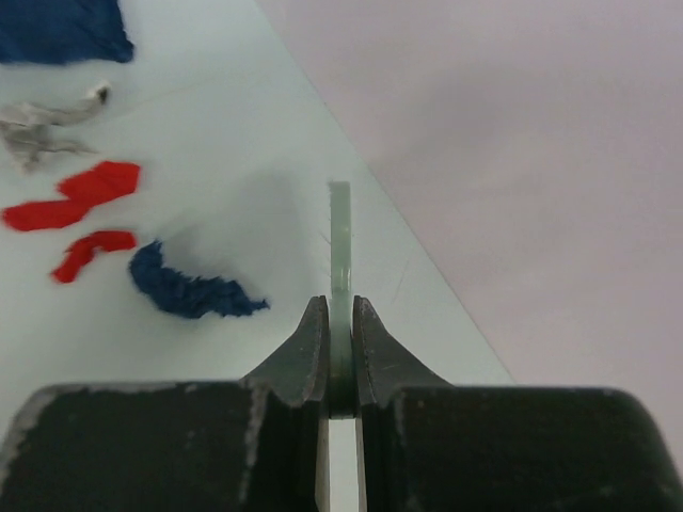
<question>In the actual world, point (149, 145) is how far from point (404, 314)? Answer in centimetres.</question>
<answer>26.5cm</answer>
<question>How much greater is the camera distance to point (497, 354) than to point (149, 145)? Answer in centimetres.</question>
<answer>15.4cm</answer>
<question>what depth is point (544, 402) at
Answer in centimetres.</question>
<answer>3.4cm</answer>
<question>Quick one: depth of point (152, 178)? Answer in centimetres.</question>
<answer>30.4cm</answer>
